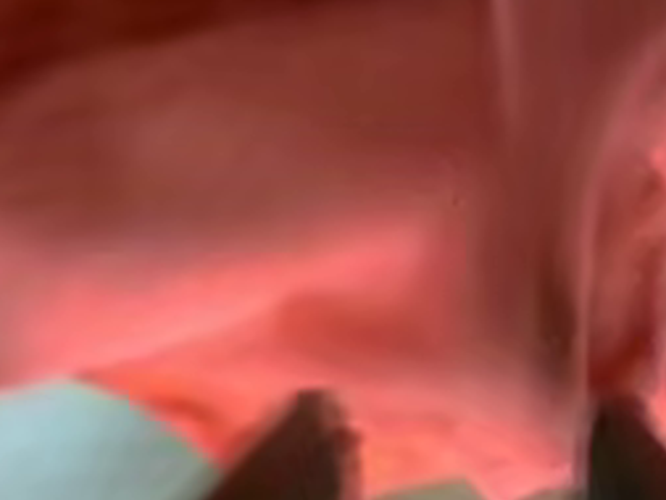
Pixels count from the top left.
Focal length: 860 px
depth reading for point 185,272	252 millimeters
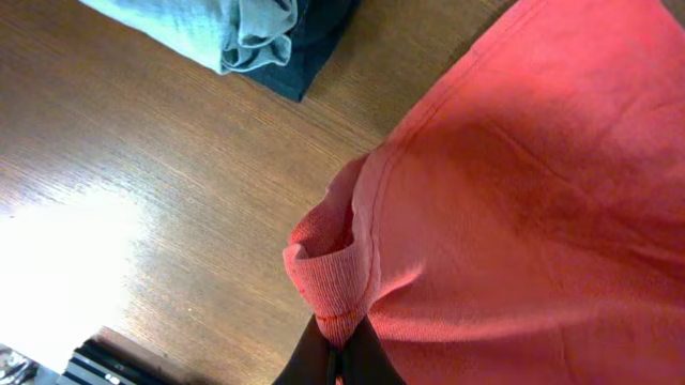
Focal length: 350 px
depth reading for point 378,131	322 millimeters
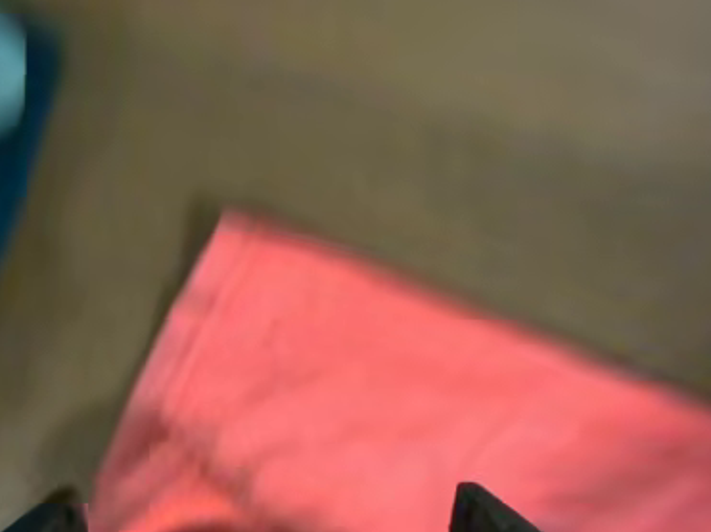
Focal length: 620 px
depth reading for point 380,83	303 millimeters
